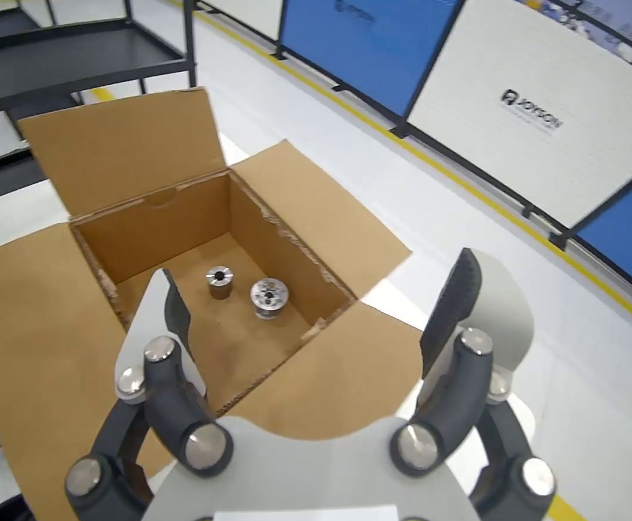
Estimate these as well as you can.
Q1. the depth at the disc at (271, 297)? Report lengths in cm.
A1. 48

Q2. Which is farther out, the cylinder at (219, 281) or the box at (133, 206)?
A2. cylinder

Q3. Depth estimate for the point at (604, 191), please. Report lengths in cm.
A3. 173

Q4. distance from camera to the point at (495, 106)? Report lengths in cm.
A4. 186

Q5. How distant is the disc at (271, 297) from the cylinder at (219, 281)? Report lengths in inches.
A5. 3

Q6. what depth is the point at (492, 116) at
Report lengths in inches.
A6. 75

